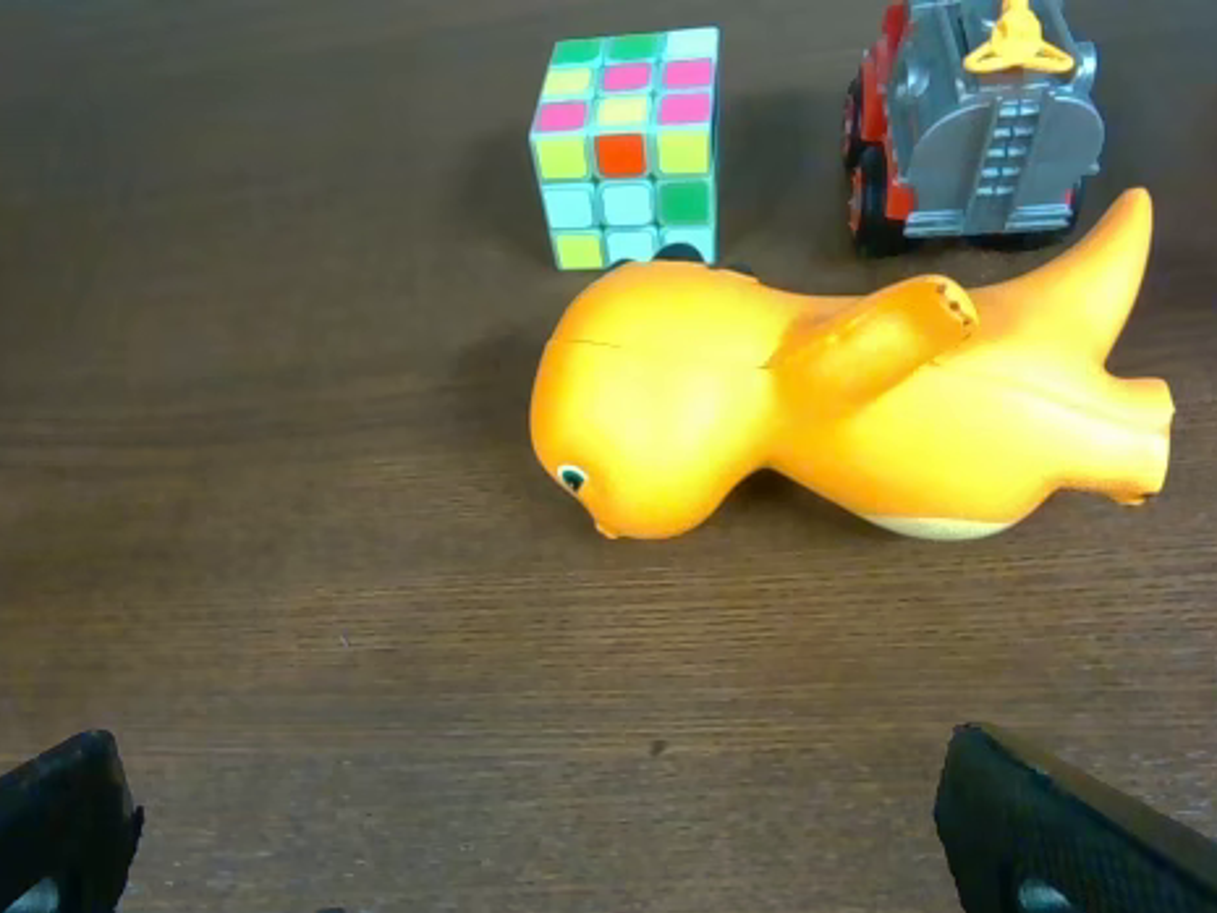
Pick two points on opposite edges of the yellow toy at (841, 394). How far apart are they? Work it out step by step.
True span: about 12.6 cm
Opposite edges: (535, 440), (1105, 356)
Apparent span = sqrt((1105 - 535)^2 + (440 - 356)^2) = 576 px
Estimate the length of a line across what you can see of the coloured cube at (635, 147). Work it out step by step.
True span: about 5.6 cm
Opposite edges: (532, 147), (715, 147)
Apparent span = 715 - 532 = 183 px
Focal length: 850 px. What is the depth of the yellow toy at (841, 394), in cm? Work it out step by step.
Depth = focal length * true span / apparent span = 850 * 12.6 / 576 = 18.6 cm
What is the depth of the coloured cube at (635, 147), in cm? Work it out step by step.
Depth = focal length * true span / apparent span = 850 * 5.6 / 183 = 26.0 cm
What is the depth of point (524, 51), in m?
0.405
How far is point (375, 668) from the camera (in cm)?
22.9
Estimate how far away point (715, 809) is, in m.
0.193
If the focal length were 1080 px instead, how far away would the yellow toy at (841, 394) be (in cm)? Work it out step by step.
Depth = focal length * true span / apparent span = 1080 * 12.6 / 576 = 23.6 cm
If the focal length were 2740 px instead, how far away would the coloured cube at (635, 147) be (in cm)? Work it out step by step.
Depth = focal length * true span / apparent span = 2740 * 5.6 / 183 = 83.8 cm
